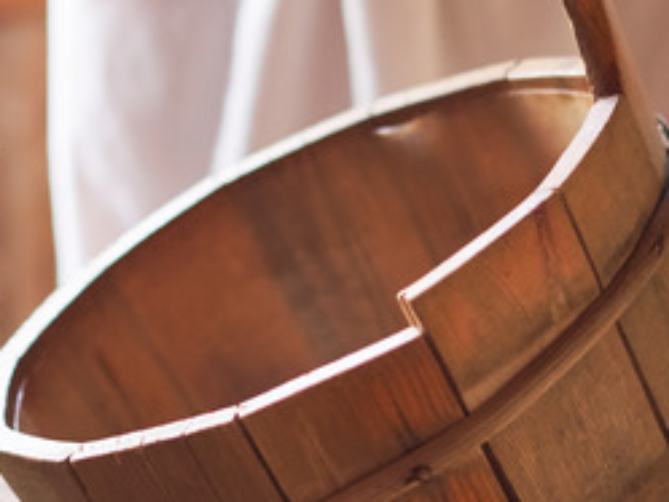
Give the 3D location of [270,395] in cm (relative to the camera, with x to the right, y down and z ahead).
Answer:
(-2, 5, 69)

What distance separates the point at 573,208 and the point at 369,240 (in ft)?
0.78

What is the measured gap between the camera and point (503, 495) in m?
0.72

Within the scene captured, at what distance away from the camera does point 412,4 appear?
4.62 feet

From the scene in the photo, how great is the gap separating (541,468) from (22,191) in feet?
5.49

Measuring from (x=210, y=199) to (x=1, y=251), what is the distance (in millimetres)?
1367

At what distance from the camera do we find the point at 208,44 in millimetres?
1572

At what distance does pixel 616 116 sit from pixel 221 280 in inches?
9.4

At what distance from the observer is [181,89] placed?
1.57 meters

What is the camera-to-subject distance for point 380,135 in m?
0.93

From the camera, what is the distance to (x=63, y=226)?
1.57 m

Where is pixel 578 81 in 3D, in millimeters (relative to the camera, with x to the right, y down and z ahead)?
(103, -72, 860)

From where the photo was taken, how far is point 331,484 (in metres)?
0.70

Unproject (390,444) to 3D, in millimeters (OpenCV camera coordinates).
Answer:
(19, 67, 701)

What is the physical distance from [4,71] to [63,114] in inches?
30.6

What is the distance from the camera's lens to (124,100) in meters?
1.55

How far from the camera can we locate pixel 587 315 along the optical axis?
2.42 ft
